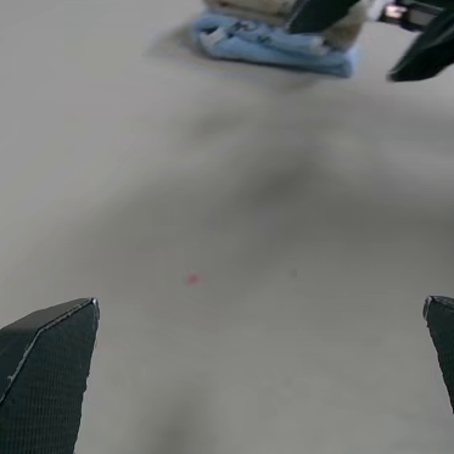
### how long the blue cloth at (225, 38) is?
I'd say 0.161 meters.

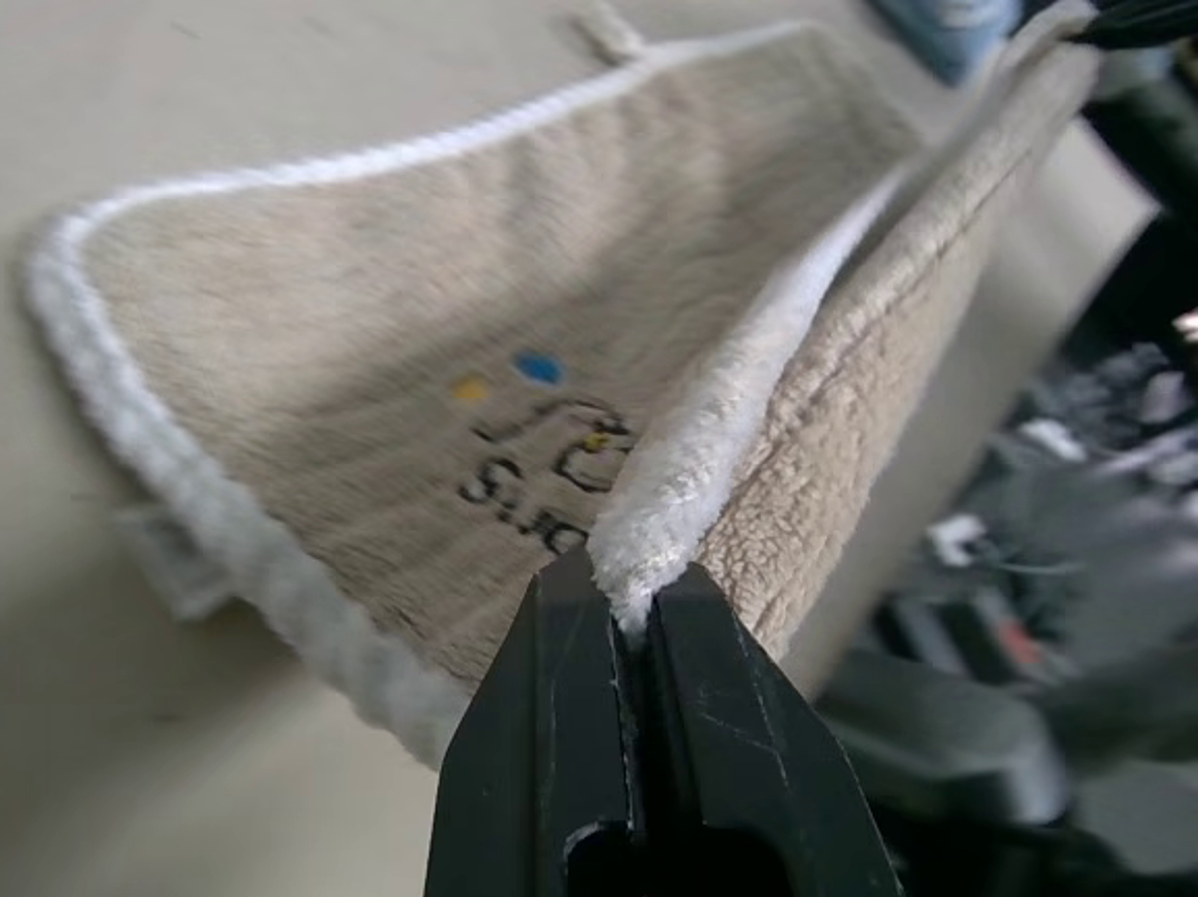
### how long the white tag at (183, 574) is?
I'd say 0.024 meters.

